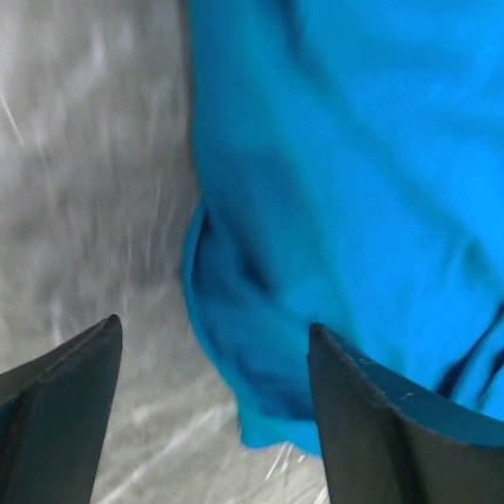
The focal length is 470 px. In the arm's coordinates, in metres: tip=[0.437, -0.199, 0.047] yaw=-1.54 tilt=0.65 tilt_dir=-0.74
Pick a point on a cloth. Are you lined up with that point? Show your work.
Cloth: pixel (403, 154)
Where the gripper would land if it went straight down: (174, 288)
Gap right in the image ≈ 0.104 m
Gap up in the image ≈ 0.043 m
Image right, in the arm's axes = (cos(yaw), sin(yaw)) = (cos(-1.54), sin(-1.54)) = (0.031, -1.000)
Image up, in the arm's axes = (-sin(yaw), cos(yaw)) = (1.000, 0.031)
Move = gap right * image right + gap up * image up = 0.104 * (0.031, -1.000) + 0.043 * (1.000, 0.031) = (0.046, -0.103) m
Goal = tip + move = (0.437, -0.199) + (0.046, -0.103) = (0.483, -0.302) m
Distance to move = sqrt(0.046^2 + (-0.103)^2) = 0.113 m
Lined up (within 0.02 m)? 0.113 >= 0.02, so no
